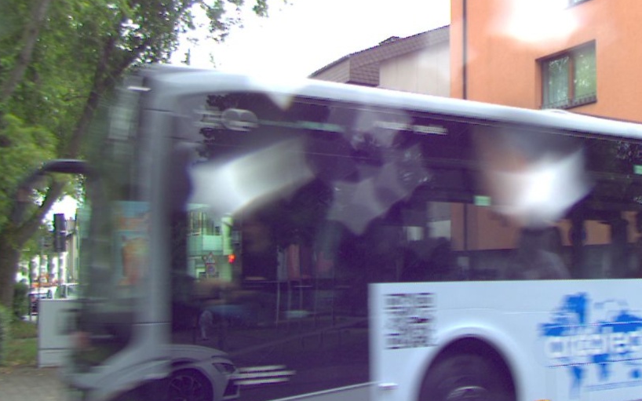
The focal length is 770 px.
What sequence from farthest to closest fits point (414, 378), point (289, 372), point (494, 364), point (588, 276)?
point (588, 276) > point (494, 364) > point (414, 378) > point (289, 372)

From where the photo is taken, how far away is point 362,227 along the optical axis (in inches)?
234

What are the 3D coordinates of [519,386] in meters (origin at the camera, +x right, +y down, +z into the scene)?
(1.65, 1.48, 6.21)

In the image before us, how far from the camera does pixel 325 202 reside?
5.72m

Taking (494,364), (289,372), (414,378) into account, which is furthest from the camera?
(494,364)

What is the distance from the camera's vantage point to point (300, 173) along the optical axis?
25.4ft

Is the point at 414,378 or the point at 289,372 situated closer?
the point at 289,372

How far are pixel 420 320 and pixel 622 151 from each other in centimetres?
266

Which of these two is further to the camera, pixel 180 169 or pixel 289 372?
pixel 180 169

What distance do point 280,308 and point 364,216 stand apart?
37.4 inches

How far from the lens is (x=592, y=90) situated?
67.6ft

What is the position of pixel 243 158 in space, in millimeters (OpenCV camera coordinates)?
(-493, -259, 5153)

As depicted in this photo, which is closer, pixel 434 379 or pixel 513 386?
pixel 434 379

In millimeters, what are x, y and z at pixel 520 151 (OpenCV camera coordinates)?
(1745, -415, 6628)

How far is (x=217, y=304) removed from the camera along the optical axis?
17.2ft

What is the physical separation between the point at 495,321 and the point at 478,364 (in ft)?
1.29

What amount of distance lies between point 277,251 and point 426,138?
1.48 meters

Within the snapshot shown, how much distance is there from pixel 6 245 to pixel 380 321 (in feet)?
48.7

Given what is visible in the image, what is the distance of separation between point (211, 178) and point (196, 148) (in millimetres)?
387

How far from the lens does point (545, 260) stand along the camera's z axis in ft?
23.3

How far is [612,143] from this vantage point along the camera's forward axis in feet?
22.9

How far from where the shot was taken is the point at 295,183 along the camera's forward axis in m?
7.87

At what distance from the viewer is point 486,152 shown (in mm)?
6536
